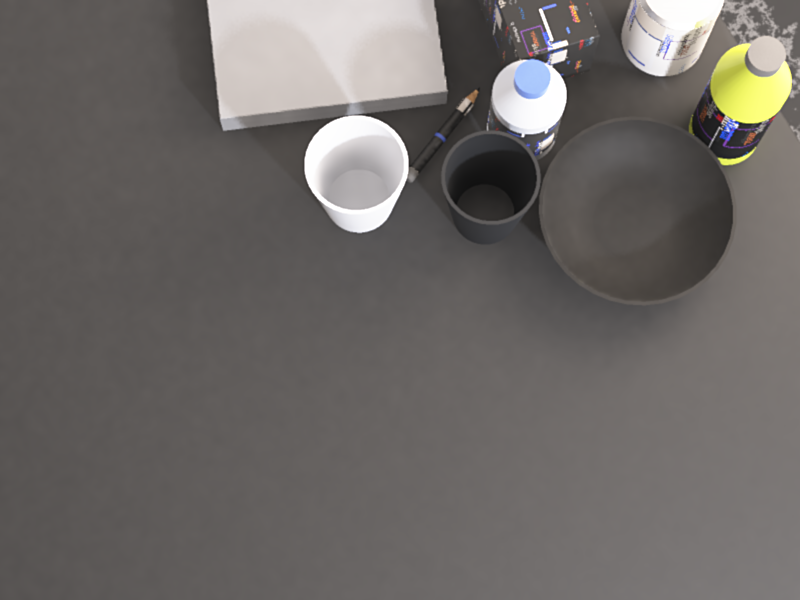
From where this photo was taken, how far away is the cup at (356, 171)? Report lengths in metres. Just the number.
1.45
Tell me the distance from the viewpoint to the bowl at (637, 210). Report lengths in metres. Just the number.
1.44
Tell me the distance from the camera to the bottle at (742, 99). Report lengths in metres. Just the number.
1.33
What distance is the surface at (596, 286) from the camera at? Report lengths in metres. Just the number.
1.41
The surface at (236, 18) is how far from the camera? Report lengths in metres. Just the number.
1.46
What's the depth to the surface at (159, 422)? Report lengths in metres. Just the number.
1.40
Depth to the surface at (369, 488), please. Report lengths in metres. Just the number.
1.39
